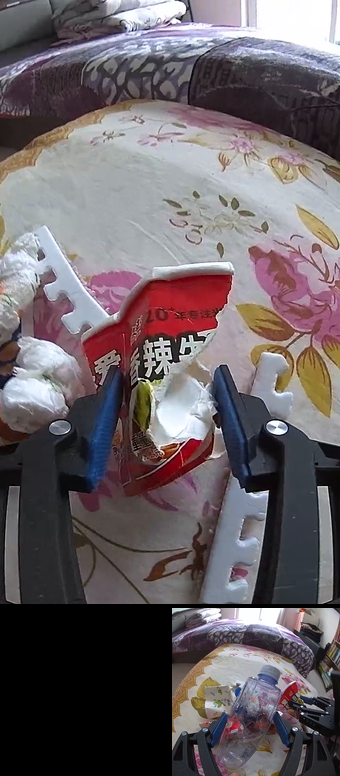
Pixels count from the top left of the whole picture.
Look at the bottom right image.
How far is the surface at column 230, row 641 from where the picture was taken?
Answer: 0.445 meters.
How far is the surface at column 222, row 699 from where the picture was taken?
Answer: 0.186 meters.
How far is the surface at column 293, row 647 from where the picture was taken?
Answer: 0.436 meters.
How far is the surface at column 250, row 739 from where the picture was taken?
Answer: 0.094 meters.
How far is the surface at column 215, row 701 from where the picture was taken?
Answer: 0.180 meters.
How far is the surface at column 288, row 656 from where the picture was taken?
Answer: 0.469 meters.
